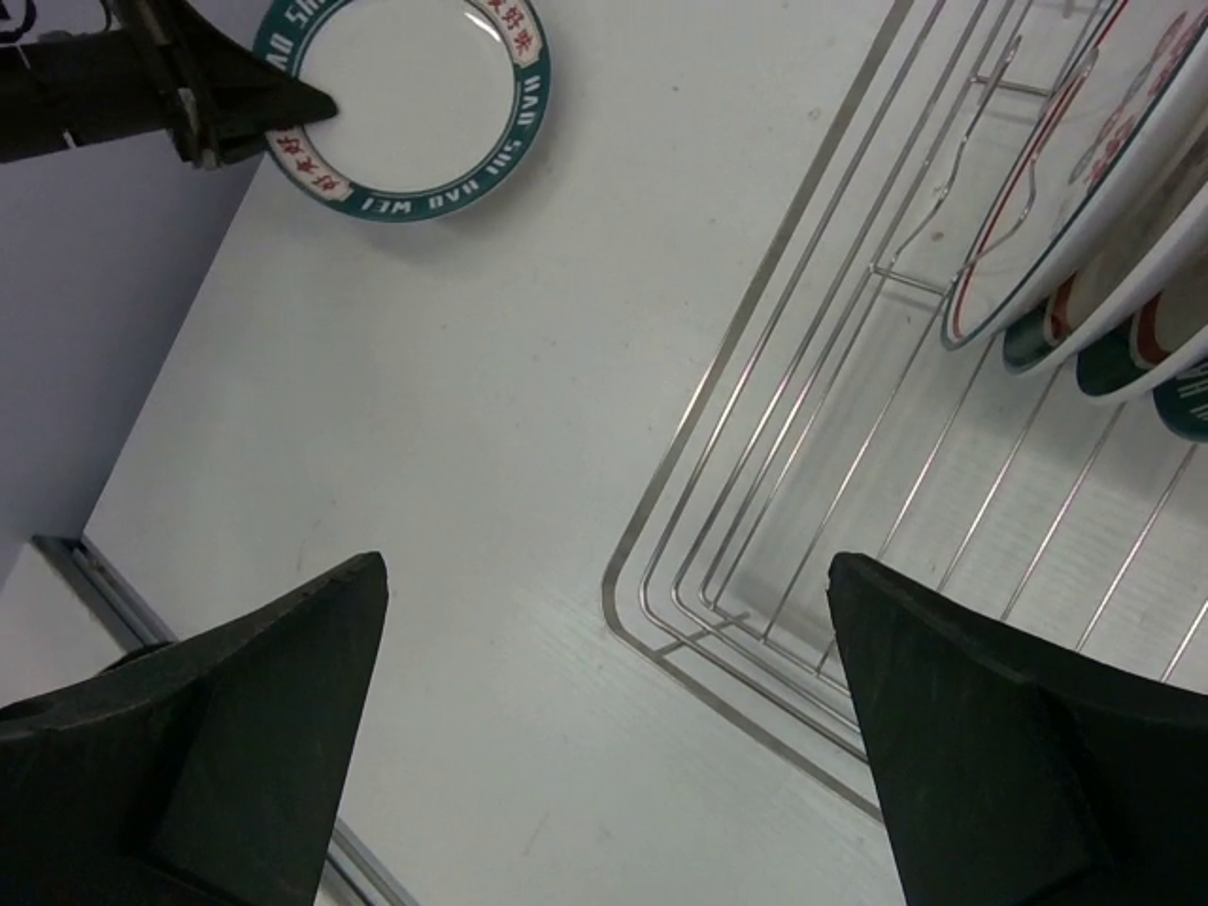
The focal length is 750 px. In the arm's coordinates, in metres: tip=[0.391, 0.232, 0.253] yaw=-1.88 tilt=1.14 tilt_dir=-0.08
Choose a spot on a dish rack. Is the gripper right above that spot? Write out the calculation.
Dish rack: pixel (833, 433)
Going straight down, the gripper lands at: (832, 614)
Gap right in the picture: about 0.009 m
Gap up in the picture: about 0.093 m
Picture right, in the arm's axes = (cos(yaw), sin(yaw)) = (cos(-1.88), sin(-1.88)) = (-0.304, -0.953)
Picture up, in the arm's axes = (-sin(yaw), cos(yaw)) = (0.953, -0.304)
Move = gap right * picture right + gap up * picture up = 0.009 * (-0.304, -0.953) + 0.093 * (0.953, -0.304) = (0.086, -0.037) m
New position = tip + move = (0.391, 0.232) + (0.086, -0.037) = (0.477, 0.195) m
Distance to move = sqrt(0.086^2 + (-0.037)^2) = 0.094 m
Lined up (within 0.02 m)? 0.094 >= 0.02, so no
